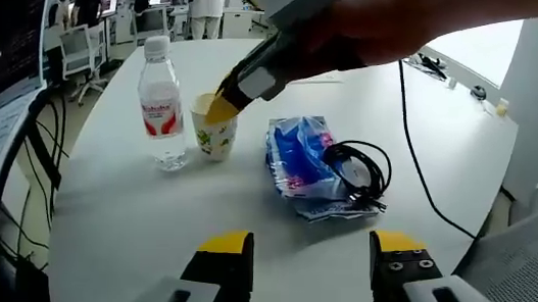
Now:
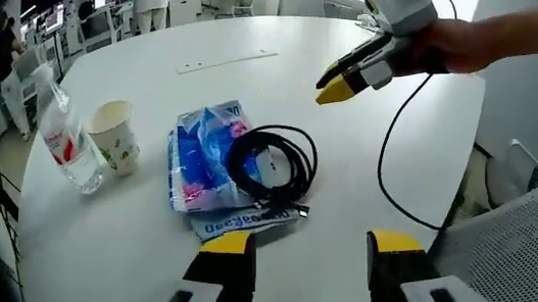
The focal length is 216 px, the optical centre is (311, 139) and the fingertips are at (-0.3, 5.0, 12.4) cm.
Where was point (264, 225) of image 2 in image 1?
[354, 214]
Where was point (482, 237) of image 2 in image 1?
[500, 249]
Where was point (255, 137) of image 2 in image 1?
[342, 148]
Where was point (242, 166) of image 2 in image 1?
[335, 168]
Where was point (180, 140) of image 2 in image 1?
[277, 139]
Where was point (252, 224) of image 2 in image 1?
[347, 212]
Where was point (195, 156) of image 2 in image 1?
[293, 155]
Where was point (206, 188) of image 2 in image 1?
[309, 180]
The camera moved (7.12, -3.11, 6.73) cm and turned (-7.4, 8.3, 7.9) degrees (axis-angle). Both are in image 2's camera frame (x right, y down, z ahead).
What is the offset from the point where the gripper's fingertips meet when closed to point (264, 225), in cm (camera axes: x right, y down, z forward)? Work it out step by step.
Same point in image 1: (354, 214)
Lens distortion: too large to triangulate
Estimated depth: about 19.3 cm
Right of the camera: about -4.5 cm
Down from the camera: about 8.4 cm
From the fingertips = (right, down, depth) - fingertips = (-4.5, 8.4, 19.3) - (-0.3, 5.0, 12.4) = (-4.2, 3.4, 6.9) cm
Between the fingers? no
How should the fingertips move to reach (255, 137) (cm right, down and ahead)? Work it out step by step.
Same point in image 1: (342, 148)
Lens distortion: small
With the camera's turn undone = (342, 148) rotated by (7.4, -8.3, -7.9) degrees = (310, 118)
Shift in x = 310 - 255 = 55 px
Pixels from centre = 310 - 311 = -1 px
Depth = (focal length * move right - pixels from centre * move ahead) / shift = (216 * 7.12 - (-1) * 6.73) / 55 = (1537.92 - (-6.73)) / 55 = 1544.65 / 55 = 28.1 cm
Right of the camera: about -7.5 cm
Down from the camera: about -0.3 cm
From the fingertips = (right, down, depth) - fingertips = (-7.5, -0.3, 28.1) - (-0.3, 5.0, 12.4) = (-7.2, -5.3, 15.7) cm
Between the fingers? no
